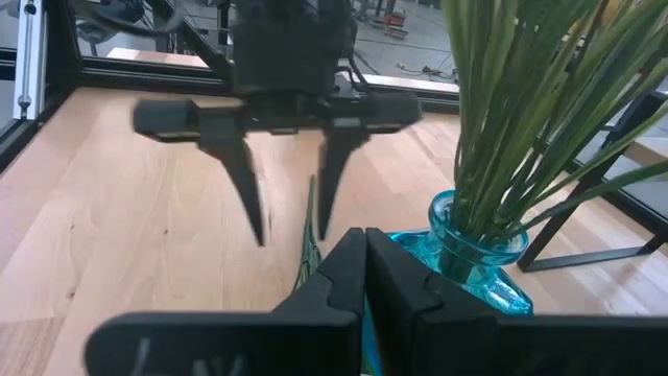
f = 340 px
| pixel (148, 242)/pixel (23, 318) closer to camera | pixel (23, 318) |
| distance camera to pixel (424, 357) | 0.057 m |
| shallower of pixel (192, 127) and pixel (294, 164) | pixel (192, 127) |
